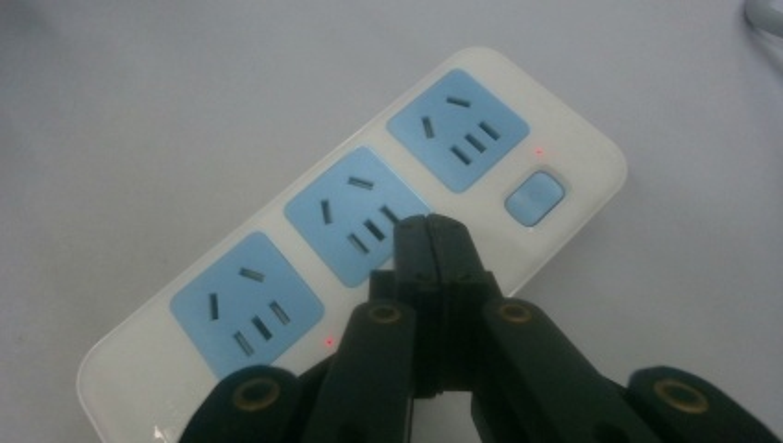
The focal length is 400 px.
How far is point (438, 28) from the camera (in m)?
0.179
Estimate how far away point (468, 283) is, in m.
0.076
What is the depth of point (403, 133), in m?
0.128
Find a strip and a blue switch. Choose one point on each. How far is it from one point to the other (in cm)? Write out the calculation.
Strip: pixel (277, 277), depth ≈ 11.5 cm
Blue switch: pixel (534, 198), depth ≈ 12.0 cm
Difference across the image ≈ 7.9 cm
Depth difference = 12.0 - 11.5 = 0.5 cm
Total distance = √(difference across the image² + depth difference²) = √(7.9² + 0.5²) = 7.9 cm
